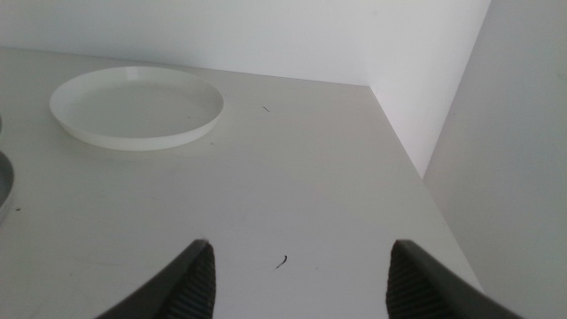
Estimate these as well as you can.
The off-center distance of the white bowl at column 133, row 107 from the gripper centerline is 7.4 inches to the left.
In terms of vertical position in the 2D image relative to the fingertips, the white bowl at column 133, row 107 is further up.
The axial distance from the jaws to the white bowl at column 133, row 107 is 14.7 inches.
